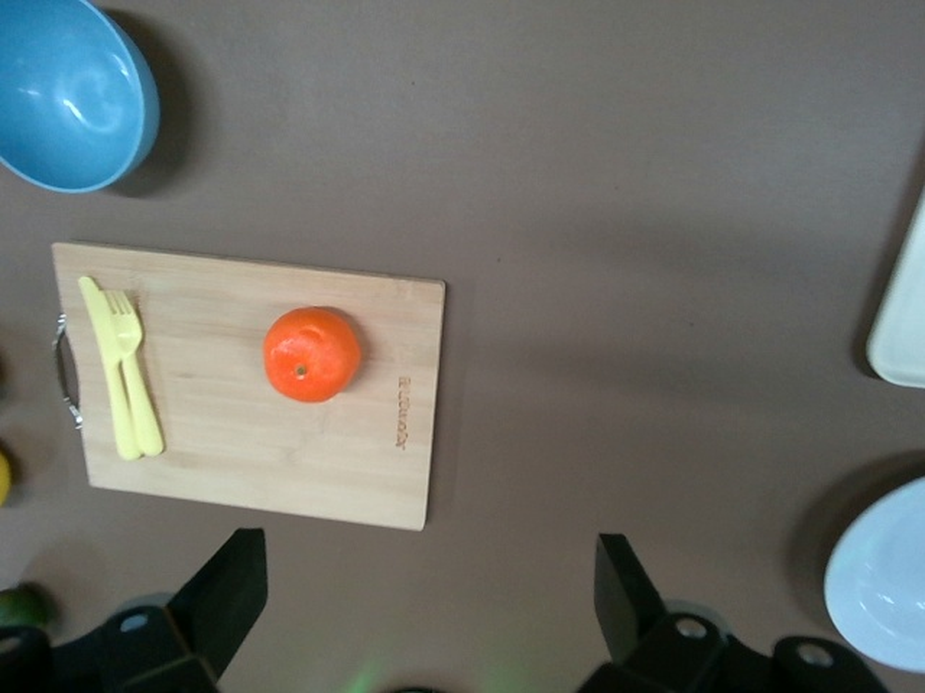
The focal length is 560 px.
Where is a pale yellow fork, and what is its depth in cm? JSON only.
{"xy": [126, 324], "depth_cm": 47.4}
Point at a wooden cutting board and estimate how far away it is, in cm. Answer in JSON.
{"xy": [341, 458], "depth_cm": 51.1}
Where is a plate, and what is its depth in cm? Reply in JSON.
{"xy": [875, 573], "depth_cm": 50.8}
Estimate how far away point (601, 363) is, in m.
0.477
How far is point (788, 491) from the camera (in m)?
0.506
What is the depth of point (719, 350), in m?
0.466
